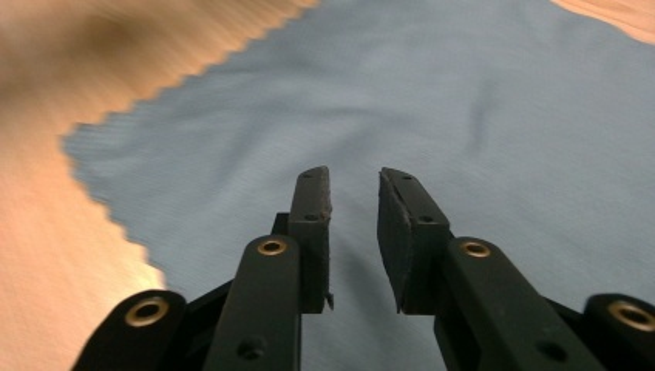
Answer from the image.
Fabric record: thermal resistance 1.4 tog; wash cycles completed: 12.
(1) How far is it from the cloth seen at (x=431, y=99) over to the point at (x=408, y=184)? Roughly is fine.
Solution: 0.09 meters
(2) distance from camera to the point at (x=108, y=309)? Roughly is fine.
Solution: 0.12 meters
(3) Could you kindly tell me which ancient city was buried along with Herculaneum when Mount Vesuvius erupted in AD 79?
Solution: Pompeii
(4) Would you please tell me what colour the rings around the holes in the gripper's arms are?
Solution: The rings are a brassy gold colour.
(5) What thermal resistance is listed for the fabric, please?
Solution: 1.4 tog
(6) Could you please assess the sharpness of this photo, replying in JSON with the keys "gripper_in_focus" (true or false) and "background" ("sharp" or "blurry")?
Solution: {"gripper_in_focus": true, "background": "blurry"}
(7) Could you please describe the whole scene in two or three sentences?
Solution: A piece of grey-blue cloth with zigzag edges lies on a wooden surface. In front of it, the two dark jaws of a gripper reach in from the bottom of the photo, held apart with nothing between them.
(8) The point at (x=408, y=184) vs the cloth seen at (x=431, y=99): is the first one nearer the camera? Answer yes or no.
Solution: yes
